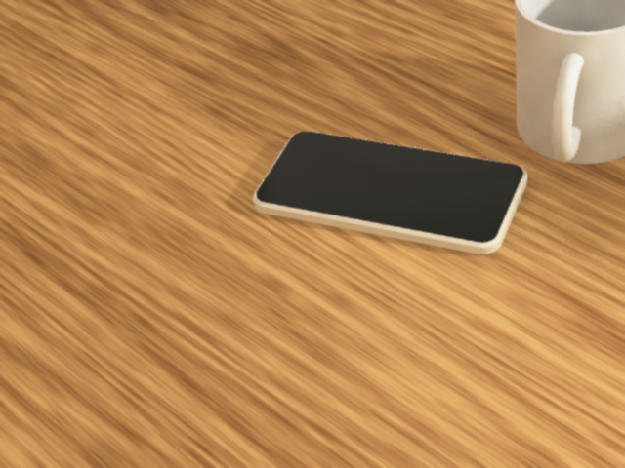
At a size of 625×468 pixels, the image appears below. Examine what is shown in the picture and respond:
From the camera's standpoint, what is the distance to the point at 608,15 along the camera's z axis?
0.701 meters

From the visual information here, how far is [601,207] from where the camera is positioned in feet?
2.162

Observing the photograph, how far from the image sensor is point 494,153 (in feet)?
2.305

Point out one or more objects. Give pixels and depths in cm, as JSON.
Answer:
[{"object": "mug", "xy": [572, 73], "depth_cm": 62.5}]

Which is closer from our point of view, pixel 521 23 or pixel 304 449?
pixel 304 449

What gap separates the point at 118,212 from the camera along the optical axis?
0.706 meters

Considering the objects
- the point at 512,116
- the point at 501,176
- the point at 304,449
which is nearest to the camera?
the point at 304,449

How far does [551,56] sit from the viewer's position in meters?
0.646

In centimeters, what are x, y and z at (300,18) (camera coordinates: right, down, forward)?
(-0.8, -14.7, 83.2)

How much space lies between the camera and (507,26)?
2.605ft

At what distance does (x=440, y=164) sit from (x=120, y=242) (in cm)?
18.5

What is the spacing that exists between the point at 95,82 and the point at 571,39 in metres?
0.326

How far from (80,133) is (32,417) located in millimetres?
227

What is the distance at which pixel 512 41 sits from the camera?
781 millimetres

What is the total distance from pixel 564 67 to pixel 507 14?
7.32 inches

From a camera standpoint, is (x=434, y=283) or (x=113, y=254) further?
(x=113, y=254)

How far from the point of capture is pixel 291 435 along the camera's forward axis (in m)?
0.572

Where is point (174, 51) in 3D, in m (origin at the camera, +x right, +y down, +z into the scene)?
(-0.092, -0.122, 0.821)
